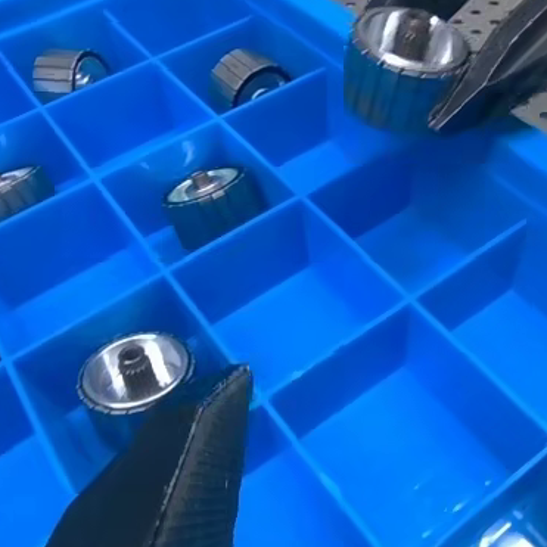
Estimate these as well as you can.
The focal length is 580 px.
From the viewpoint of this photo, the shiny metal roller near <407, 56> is 170 millimeters away.
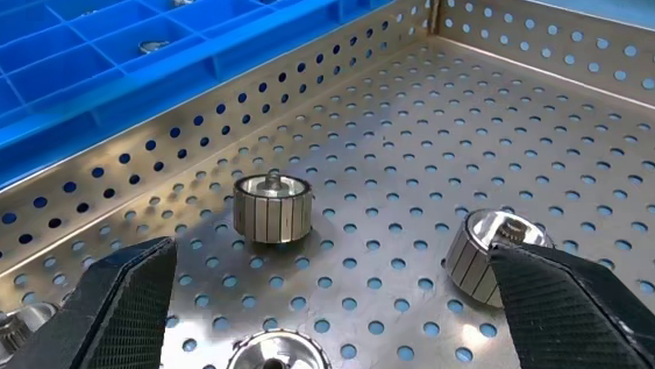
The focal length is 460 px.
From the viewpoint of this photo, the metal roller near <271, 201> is 192 millimeters away.
